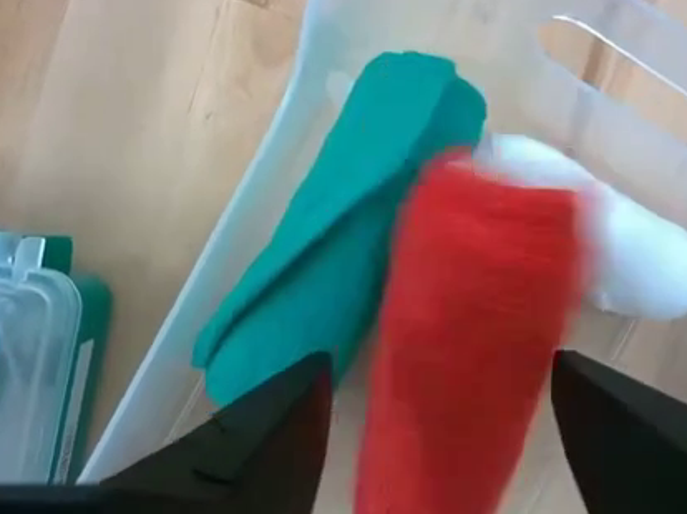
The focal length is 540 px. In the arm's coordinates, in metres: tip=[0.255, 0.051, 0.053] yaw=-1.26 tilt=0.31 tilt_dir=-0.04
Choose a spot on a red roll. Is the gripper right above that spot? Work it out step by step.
Red roll: at (488, 252)
Going straight down, the gripper lands at: (441, 366)
Gap right in the image ≈ 0.009 m
Gap up in the image ≈ 0.024 m
Image right, in the arm's axes = (cos(yaw), sin(yaw)) = (cos(-1.26), sin(-1.26)) = (0.306, -0.952)
Image up, in the arm's axes = (-sin(yaw), cos(yaw)) = (0.952, 0.306)
Move = gap right × image right + gap up × image up = 0.009 × (0.306, -0.952) + 0.024 × (0.952, 0.306) = (0.026, -0.001) m
Target = tip + move = (0.255, 0.051) + (0.026, -0.001) = (0.281, 0.050) m
Length of the move = √(0.026² + (-0.001)²) = 0.026 m
Lined up (within 0.02 m)? 0.026 ≥ 0.02, so no
